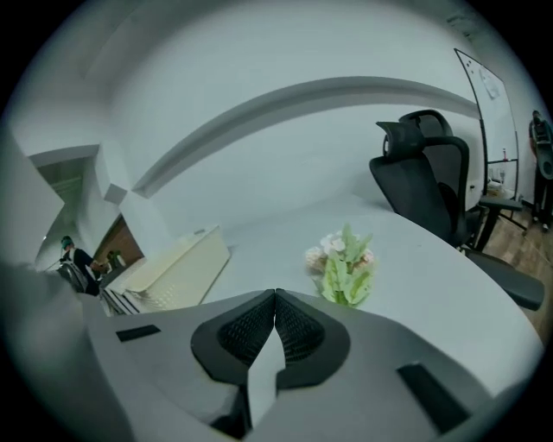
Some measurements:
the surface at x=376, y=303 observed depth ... 17.0 centimeters
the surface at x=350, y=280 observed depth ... 17.6 centimeters
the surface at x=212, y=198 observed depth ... 100.8 centimeters
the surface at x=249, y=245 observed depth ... 55.4 centimeters
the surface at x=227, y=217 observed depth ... 105.2 centimeters
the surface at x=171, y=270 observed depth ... 24.9 centimeters
